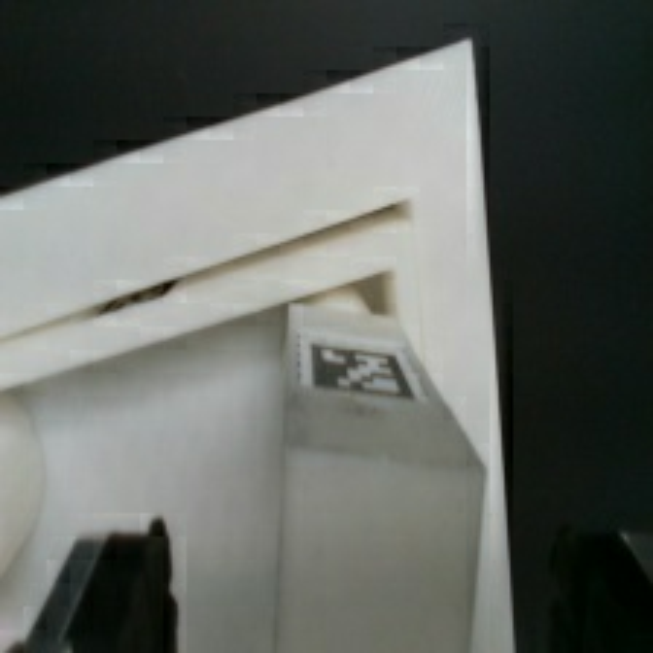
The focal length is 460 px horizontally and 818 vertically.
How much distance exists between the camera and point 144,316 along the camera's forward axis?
12.1cm

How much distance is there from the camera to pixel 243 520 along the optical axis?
0.158 metres

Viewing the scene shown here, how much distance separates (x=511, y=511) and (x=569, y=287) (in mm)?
49

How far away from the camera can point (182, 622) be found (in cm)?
16.1

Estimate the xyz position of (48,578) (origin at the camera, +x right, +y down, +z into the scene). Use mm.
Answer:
(-96, 49, 156)

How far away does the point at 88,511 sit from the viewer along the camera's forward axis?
15.4 cm

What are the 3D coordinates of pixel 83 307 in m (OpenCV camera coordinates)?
(-0.065, -0.002, 0.120)

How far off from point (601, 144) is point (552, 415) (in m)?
0.054

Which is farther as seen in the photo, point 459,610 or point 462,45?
point 462,45

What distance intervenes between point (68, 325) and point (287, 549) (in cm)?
8.5

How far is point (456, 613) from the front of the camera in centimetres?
7.1

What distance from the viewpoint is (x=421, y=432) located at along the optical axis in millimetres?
76

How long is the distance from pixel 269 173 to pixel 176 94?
0.144ft

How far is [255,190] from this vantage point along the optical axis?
0.390 feet

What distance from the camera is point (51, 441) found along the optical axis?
0.151 m

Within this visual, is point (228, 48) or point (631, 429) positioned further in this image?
point (631, 429)

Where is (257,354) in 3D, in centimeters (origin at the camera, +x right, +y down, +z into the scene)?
(-2.4, 0.6, 15.1)

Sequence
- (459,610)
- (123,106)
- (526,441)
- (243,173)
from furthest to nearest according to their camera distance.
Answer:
(526,441) > (123,106) > (243,173) > (459,610)

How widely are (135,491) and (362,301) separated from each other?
0.085m

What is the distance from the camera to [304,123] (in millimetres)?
118

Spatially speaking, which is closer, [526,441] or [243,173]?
[243,173]

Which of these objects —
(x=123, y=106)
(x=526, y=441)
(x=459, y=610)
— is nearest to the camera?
(x=459, y=610)

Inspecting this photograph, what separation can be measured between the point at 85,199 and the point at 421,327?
89 mm
